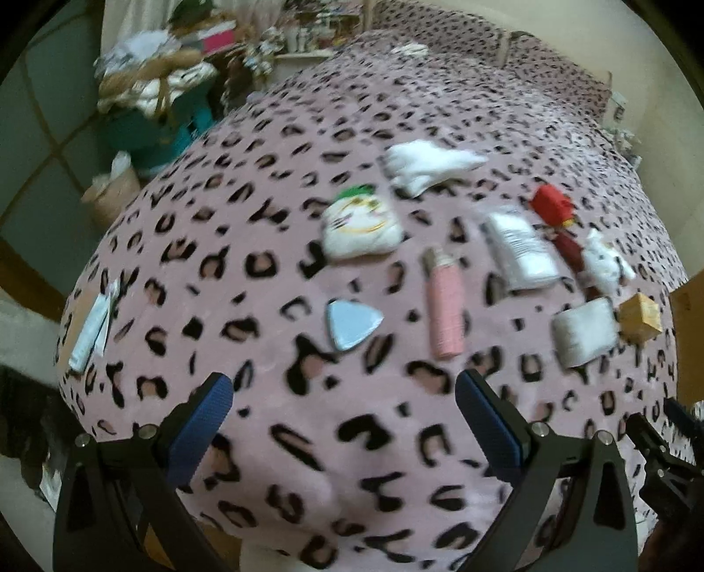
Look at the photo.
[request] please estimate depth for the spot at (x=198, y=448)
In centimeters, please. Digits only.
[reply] 7.3
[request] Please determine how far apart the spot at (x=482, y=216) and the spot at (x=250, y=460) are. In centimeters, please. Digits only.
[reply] 35.1
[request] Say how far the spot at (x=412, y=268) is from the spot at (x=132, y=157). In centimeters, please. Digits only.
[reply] 110.4
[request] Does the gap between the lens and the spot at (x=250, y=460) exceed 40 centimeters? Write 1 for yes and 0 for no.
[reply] 0
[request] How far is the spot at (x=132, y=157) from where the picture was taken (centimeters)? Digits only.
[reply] 69.7
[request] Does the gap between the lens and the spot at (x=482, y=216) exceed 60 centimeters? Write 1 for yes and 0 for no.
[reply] 0
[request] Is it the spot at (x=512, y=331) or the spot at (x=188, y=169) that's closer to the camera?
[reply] spot at (x=512, y=331)
